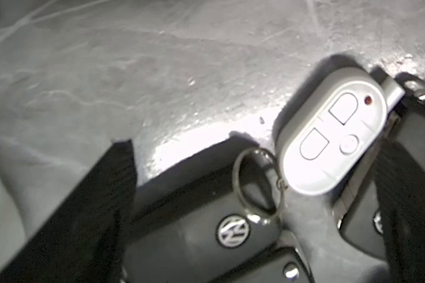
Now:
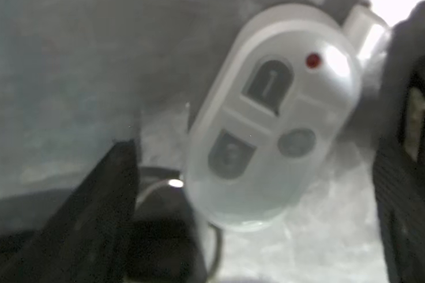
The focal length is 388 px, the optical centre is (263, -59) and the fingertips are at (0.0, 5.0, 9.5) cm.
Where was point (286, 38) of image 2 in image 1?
[356, 86]
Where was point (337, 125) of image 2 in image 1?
[372, 137]
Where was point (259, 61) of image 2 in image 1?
[340, 97]
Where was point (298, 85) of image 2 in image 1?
[358, 113]
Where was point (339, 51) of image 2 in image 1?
[381, 97]
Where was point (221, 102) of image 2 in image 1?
[314, 117]
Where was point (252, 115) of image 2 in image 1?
[330, 126]
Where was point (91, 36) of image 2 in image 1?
[243, 70]
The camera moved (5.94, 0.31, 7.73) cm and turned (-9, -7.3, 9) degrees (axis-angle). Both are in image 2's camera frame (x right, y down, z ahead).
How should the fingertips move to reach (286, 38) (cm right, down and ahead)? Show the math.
Same point in image 1: (356, 86)
Lens distortion: small
Corrected for the turn = (356, 86) rotated by (9, 7.3, -9) degrees = (422, 5)
Disparity in x = 422 - 286 = 136 px
Pixels from centre = 422 - 263 = 159 px
Depth = (focal length × move right - pixels from centre × move ahead) / disparity = (388 × 5.94 - 159 × 7.73) / 136 = (2304.72 - 1229.07) / 136 = 1075.65 / 136 = 7.9 cm
Right of the camera ≈ 0.5 cm
Down from the camera ≈ 1.8 cm
Offset = (right, down, depth) - fingertips = (0.5, 1.8, 7.9) - (0.0, 5.0, 9.5) = (0.5, -3.2, -1.6) cm
If I closed now, would that point be between the fingertips? no
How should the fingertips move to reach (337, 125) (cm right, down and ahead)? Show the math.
Same point in image 1: (372, 137)
Lens distortion: small
Corrected for the turn = (372, 137) rotated by (9, 7.3, -9) degrees = (444, 51)
Disparity in x = 444 - 337 = 107 px
Pixels from centre = 444 - 263 = 181 px
Depth = (focal length × move right - pixels from centre × move ahead) / disparity = (388 × 5.94 - 181 × 7.73) / 107 = (2304.72 - 1399.13) / 107 = 905.59 / 107 = 8.5 cm
Right of the camera ≈ 1.6 cm
Down from the camera ≈ 3.7 cm
Offset = (right, down, depth) - fingertips = (1.6, 3.7, 8.5) - (0.0, 5.0, 9.5) = (1.6, -1.3, -1.0) cm
If I closed now, would that point be between the fingertips? maybe
